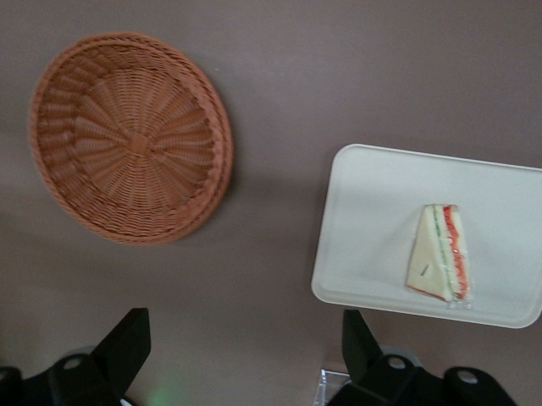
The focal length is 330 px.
**Question:** Can you tell if the spot at pixel x=289, y=315 is closer to the camera than the spot at pixel x=512, y=123? Return a boolean.
**Answer:** False

**Question:** What's the distance from my viewpoint to the spot at pixel x=478, y=63?
**Answer:** 17.7in.

**Question:** Is the separation between the spot at pixel x=155, y=194 and the camera under 45in? Return a boolean.
**Answer:** True

**Question:** I want to know how far the spot at pixel x=147, y=19 is from the camera.
**Answer:** 18.1in.

**Question:** Check whether the distance from the camera to the spot at pixel x=346, y=143 exceeds 40in. Return a boolean.
**Answer:** False

**Question:** Determine whether the spot at pixel x=487, y=67 is located at a distance greater than 7in from the camera. Return a boolean.
**Answer:** True

